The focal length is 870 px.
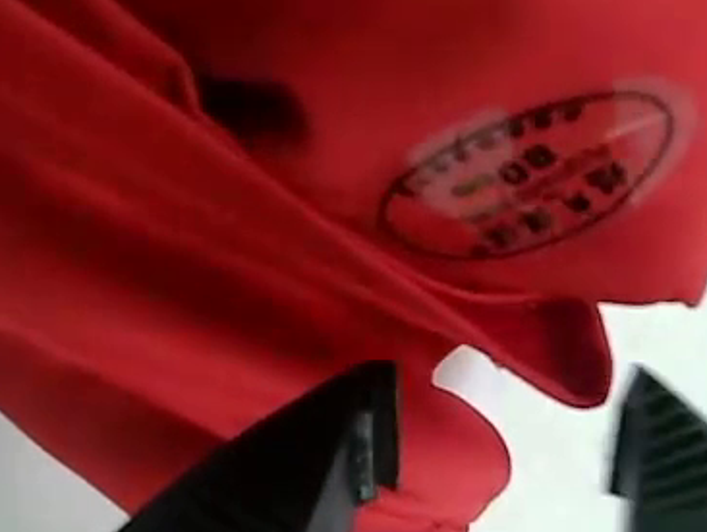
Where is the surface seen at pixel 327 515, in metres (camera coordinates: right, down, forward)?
(-0.003, 0.030, 0.107)

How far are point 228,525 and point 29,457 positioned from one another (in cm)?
10.2

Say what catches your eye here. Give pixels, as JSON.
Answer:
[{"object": "red shirt", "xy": [294, 35]}]

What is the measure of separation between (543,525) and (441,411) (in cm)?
4.6

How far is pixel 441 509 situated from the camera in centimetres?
15.8

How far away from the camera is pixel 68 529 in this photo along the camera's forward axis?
194 mm

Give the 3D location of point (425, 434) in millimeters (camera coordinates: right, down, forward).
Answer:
(13, 29, 153)

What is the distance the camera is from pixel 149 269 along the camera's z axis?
14.1 centimetres

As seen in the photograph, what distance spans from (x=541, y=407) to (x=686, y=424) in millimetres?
57

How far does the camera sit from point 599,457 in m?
0.172

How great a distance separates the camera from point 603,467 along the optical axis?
0.173 metres

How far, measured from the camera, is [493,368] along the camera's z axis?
165 millimetres

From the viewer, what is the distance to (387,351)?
0.496 ft

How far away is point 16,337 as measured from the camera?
5.70 inches
